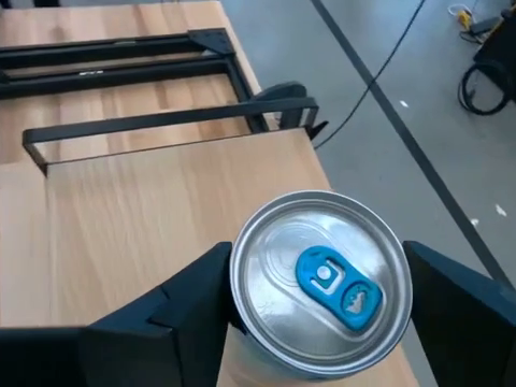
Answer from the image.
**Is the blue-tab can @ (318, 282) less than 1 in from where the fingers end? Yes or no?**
Yes.

